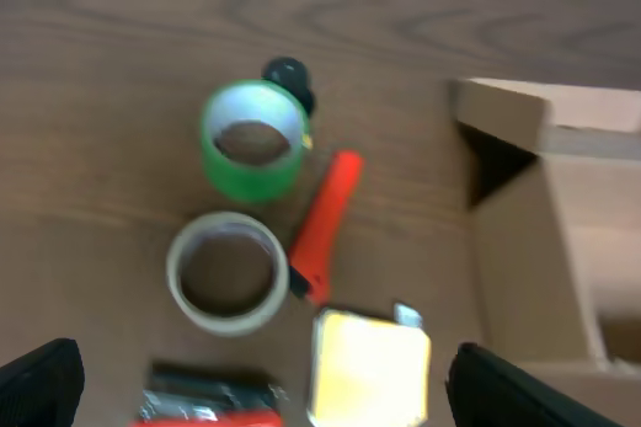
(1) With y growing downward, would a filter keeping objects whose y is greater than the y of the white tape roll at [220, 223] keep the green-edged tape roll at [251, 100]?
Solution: no
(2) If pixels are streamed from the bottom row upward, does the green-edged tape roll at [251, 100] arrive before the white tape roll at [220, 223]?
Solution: no
